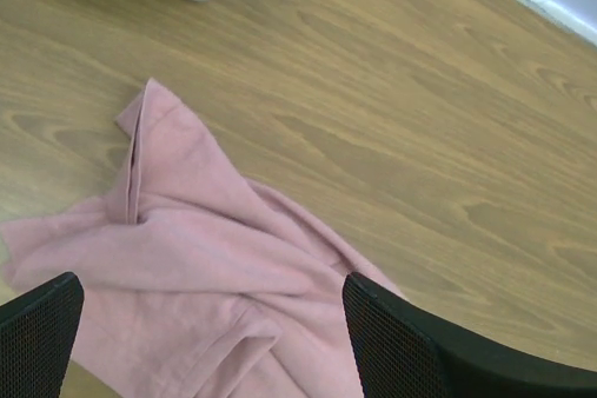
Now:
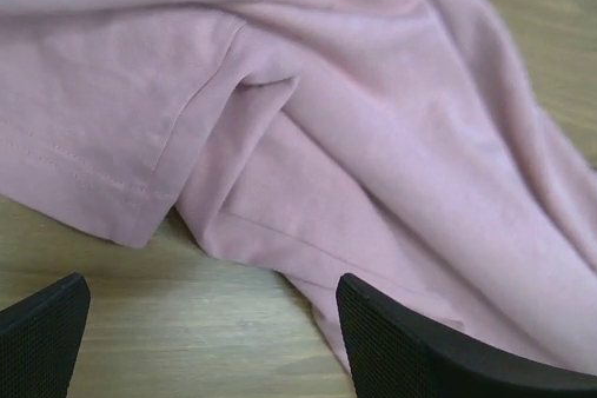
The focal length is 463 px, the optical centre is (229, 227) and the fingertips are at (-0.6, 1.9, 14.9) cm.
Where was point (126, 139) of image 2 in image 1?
[172, 357]
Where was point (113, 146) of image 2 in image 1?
[163, 359]
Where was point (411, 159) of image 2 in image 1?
[350, 396]
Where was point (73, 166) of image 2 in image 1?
[138, 366]
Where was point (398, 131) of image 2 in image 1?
[343, 376]
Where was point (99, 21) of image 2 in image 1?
[172, 293]
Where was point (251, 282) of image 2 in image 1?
out of view
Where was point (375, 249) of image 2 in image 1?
out of view
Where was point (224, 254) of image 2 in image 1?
out of view
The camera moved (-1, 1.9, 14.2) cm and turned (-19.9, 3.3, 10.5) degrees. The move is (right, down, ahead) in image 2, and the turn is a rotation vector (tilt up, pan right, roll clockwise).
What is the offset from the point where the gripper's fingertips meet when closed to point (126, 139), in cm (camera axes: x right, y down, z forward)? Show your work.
In image 1: (172, 357)
Lens distortion: small
Without the rotation = (172, 357) rotated by (19.9, -3.3, -10.5) degrees = (157, 204)
Disparity in y = 204 - 139 = 65 px
Pixels from centre = 204 - 227 = -23 px
Depth = (focal length * move down - pixels from centre * move ahead) / disparity = (463 * 1.9 - (-23) * 14.2) / 65 = (879.7 - (-326.6)) / 65 = 1206.3 / 65 = 18.6 cm
Right of the camera = (x - centre x) * depth / focal length = (126 - 229) * 18.6 / 463 = -4.1 cm
Down from the camera = (y - centre y) * depth / focal length = (139 - 227) * 18.6 / 463 = -3.5 cm
Offset = (right, down, depth) - fingertips = (-4.1, -3.5, 18.6) - (-0.6, 1.9, 14.9) = (-3.5, -5.4, 3.7) cm
Would the fingertips close on that exact spot? no
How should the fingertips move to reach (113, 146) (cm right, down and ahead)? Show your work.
In image 1: (163, 359)
Lens distortion: small
Without the rotation = (163, 359) rotated by (19.9, -3.3, -10.5) degrees = (149, 208)
Disparity in y = 208 - 146 = 62 px
Pixels from centre = 208 - 227 = -19 px
Depth = (focal length * move down - pixels from centre * move ahead) / disparity = (463 * 1.9 - (-19) * 14.2) / 62 = (879.7 - (-269.8)) / 62 = 1149.5 / 62 = 18.5 cm
Right of the camera = (x - centre x) * depth / focal length = (113 - 229) * 18.5 / 463 = -4.6 cm
Down from the camera = (y - centre y) * depth / focal length = (146 - 227) * 18.5 / 463 = -3.2 cm
Offset = (right, down, depth) - fingertips = (-4.6, -3.2, 18.5) - (-0.6, 1.9, 14.9) = (-4.0, -5.1, 3.6) cm
Would the fingertips close on that exact spot? no
